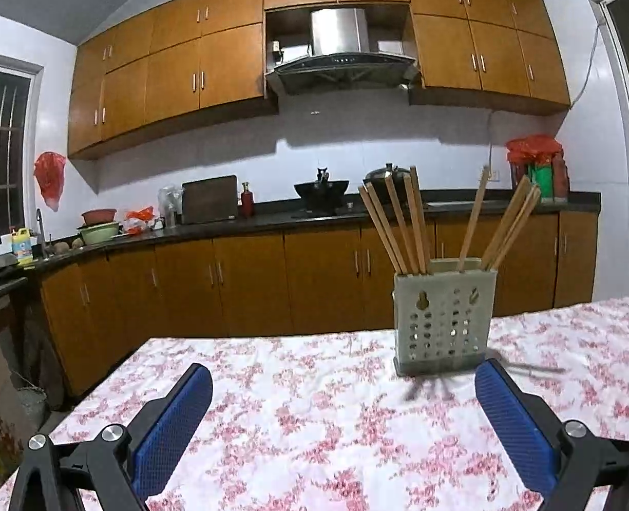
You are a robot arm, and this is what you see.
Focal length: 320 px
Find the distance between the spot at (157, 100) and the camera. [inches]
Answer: Around 66.6 in.
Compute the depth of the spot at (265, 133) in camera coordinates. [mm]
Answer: Around 2058 mm.
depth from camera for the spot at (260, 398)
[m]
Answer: Around 0.376 m.
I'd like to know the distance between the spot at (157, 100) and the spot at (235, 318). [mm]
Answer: Around 1464 mm.
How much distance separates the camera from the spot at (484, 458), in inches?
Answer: Around 8.7 in.
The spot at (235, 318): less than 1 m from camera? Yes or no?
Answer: No.
